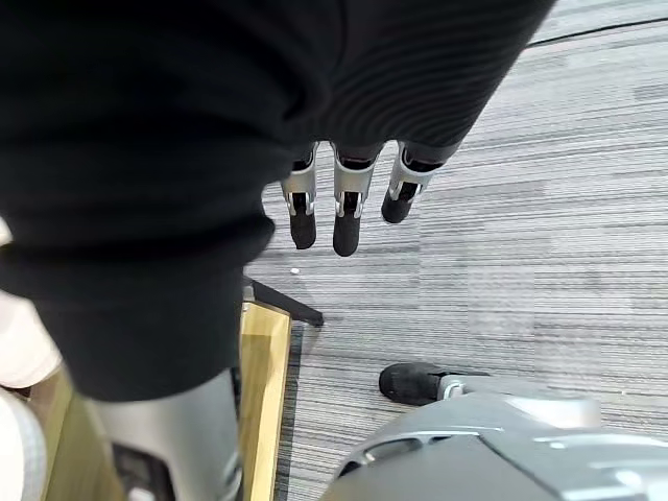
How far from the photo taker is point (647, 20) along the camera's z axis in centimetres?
51.6

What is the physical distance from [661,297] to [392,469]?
1.763 ft

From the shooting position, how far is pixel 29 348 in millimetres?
159

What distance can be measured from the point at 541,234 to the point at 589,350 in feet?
0.59

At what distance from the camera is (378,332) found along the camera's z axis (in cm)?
53.7

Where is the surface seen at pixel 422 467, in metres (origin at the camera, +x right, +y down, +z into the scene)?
(0.036, 0.075, 0.114)

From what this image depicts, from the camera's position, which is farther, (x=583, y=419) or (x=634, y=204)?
(x=634, y=204)

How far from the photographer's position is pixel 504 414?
16.4 centimetres

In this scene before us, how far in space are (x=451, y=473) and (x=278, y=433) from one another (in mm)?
421

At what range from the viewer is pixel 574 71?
0.54 meters

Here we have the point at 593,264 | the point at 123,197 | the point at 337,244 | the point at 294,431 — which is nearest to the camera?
the point at 123,197

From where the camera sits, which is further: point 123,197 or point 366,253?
point 366,253

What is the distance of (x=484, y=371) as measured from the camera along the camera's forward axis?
47.0cm

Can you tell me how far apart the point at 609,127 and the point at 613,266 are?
0.23 m

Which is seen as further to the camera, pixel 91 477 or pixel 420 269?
pixel 420 269

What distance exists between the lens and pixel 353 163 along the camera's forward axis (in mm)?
123

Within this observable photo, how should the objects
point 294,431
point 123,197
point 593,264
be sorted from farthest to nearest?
point 294,431 > point 593,264 > point 123,197

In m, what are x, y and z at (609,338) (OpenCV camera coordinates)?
(0.396, 0.106, 0.430)

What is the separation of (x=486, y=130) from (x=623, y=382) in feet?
1.45

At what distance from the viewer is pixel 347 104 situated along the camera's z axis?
0.212ft

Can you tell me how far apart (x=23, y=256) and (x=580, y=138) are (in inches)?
26.94

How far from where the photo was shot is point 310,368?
22.12 inches

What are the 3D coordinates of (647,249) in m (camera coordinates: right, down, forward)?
(0.464, -0.018, 0.439)
